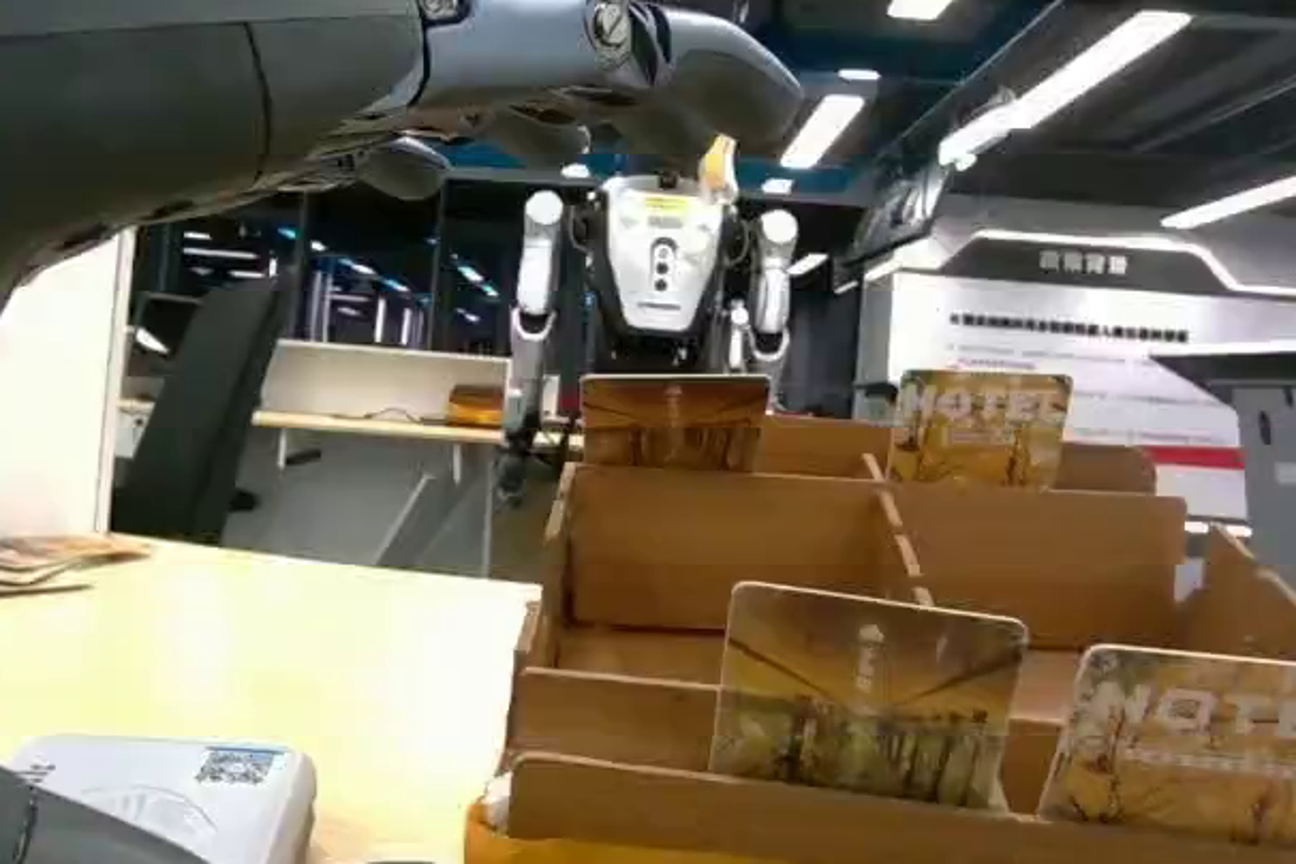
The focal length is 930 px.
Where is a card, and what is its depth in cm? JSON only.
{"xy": [867, 681], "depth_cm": 17.0}
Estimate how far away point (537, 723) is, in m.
0.196
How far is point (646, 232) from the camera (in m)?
2.175
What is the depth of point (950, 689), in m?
0.167
